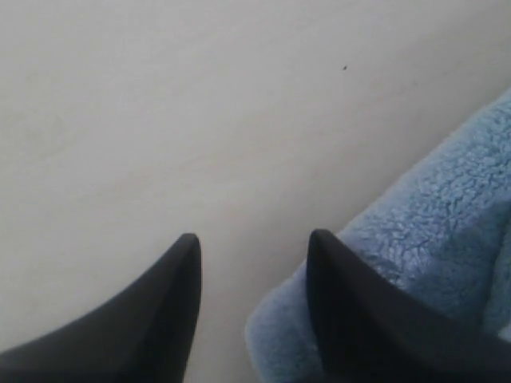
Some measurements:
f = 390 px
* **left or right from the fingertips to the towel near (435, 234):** Right
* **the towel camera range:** 4.6 inches
